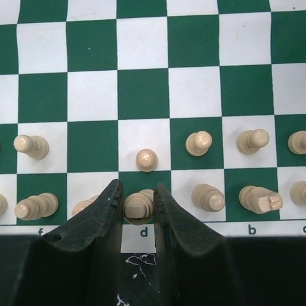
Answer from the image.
Input: What distance separates the board at (145, 89) from the surface at (228, 152) in cm? Answer in a sentence.
Output: Between the board at (145, 89) and the surface at (228, 152), the distance is 7.4 cm.
Input: Which is at less depth: the surface at (270, 147) or the surface at (36, 286)? Answer in a sentence.
Output: From the camera's viewpoint, the closer of the surface at (270, 147) and the surface at (36, 286) is the surface at (36, 286).
Input: From the camera, how far is the board at (145, 89) in cm? Answer in a sentence.
Output: From the lens, the board at (145, 89) is about 19.9 cm away.
Input: Between the surface at (68, 46) and the surface at (270, 147), how far is it in cm? Answer in a sentence.
Output: The real-world distance between the surface at (270, 147) and the surface at (68, 46) is approximately 16.3 cm.
Input: Can you tell how far the surface at (68, 46) is from the camera in cm? Answer in a sentence.
Output: Along the camera's viewing axis, the surface at (68, 46) is 20.1 cm out.
Input: I'd like to know which is nearer the camera: the surface at (182, 233) or the surface at (167, 22). Answer in a sentence.
Output: From the camera's viewpoint, the closer of the surface at (182, 233) and the surface at (167, 22) is the surface at (182, 233).
